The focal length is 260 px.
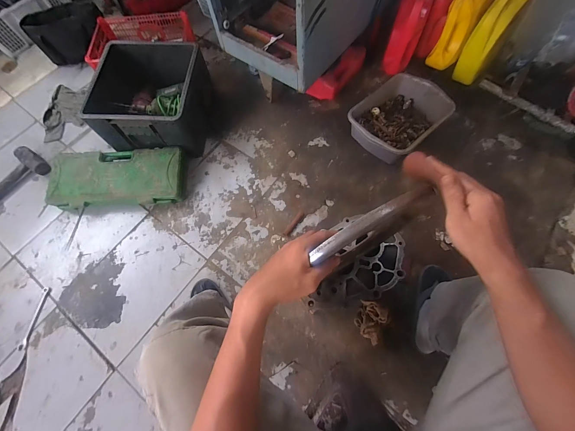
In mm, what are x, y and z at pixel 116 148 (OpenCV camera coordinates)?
(-684, -269, 1035)

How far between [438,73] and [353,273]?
3.235 ft

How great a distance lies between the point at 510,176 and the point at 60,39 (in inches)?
77.57

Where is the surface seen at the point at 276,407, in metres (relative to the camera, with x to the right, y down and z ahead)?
(-0.015, 0.278, 0.373)

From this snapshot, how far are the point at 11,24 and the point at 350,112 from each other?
1.663 m

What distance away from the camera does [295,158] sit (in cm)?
101.6

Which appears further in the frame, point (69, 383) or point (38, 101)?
point (38, 101)

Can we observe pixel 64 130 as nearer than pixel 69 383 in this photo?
No

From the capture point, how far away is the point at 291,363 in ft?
2.476

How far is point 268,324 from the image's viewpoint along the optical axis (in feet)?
2.624

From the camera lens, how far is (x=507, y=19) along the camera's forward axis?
2.869ft

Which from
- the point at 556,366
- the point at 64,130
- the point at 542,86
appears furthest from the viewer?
the point at 64,130

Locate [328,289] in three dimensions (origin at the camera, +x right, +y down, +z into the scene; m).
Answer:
(0.094, 0.168, 0.582)

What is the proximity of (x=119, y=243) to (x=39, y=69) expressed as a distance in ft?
3.594

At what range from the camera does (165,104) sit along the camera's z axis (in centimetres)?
97.5

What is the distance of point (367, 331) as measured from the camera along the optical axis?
0.721 m

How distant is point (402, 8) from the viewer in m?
0.932

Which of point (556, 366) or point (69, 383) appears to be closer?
point (556, 366)

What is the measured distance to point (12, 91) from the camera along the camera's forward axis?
4.021ft

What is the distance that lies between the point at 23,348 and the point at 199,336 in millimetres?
884

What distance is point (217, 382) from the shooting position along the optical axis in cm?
28.1

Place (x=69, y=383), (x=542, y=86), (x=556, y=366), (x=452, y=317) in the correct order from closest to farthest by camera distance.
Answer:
(x=556, y=366)
(x=452, y=317)
(x=69, y=383)
(x=542, y=86)

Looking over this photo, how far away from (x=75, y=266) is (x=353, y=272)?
944 mm
